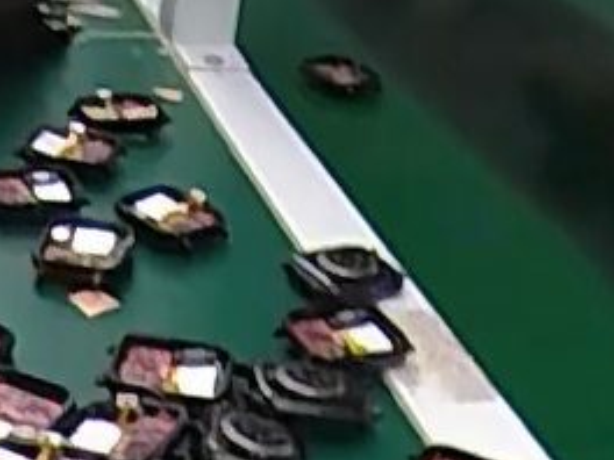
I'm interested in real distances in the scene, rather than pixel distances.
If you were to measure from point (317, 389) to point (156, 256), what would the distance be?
0.436 feet

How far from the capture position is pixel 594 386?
1.110m

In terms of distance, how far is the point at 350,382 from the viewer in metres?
0.495

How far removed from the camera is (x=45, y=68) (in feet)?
2.568

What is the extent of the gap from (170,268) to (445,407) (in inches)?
5.45

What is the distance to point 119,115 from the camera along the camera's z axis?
2.301 ft

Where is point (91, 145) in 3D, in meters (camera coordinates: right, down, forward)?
(-0.105, -0.042, 0.651)

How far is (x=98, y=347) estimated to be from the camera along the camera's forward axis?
0.500 metres

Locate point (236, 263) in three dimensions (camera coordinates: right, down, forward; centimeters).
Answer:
(-3.1, 1.4, 57.6)

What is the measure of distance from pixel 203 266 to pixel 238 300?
1.37 inches

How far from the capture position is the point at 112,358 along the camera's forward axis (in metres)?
0.483

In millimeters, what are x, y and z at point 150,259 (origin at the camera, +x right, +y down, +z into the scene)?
(-68, 13, 579)

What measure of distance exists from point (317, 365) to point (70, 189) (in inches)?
6.93

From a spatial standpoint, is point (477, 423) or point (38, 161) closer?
point (477, 423)

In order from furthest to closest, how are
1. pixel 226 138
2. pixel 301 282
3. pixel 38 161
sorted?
pixel 226 138
pixel 38 161
pixel 301 282

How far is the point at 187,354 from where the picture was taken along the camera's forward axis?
48.7 cm

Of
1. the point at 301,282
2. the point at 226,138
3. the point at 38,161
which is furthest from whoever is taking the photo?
the point at 226,138

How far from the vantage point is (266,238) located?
59.1 cm

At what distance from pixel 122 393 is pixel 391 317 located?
0.138m

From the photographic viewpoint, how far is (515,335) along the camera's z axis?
3.574 feet

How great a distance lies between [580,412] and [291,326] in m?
0.646
